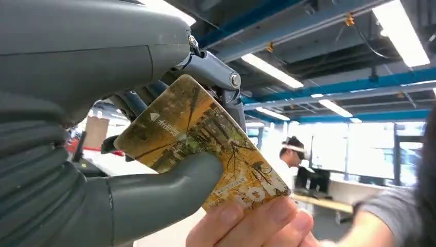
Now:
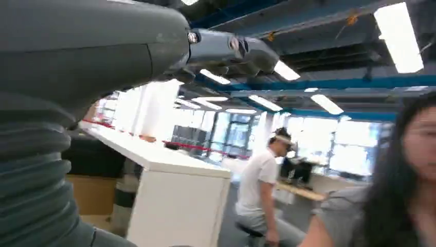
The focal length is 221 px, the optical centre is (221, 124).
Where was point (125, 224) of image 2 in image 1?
out of view
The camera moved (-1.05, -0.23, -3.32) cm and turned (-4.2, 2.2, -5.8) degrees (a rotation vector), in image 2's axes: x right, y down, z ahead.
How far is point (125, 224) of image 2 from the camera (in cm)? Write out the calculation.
Same point in image 1: out of view, so can't triangulate
Estimated depth ≈ 54.9 cm
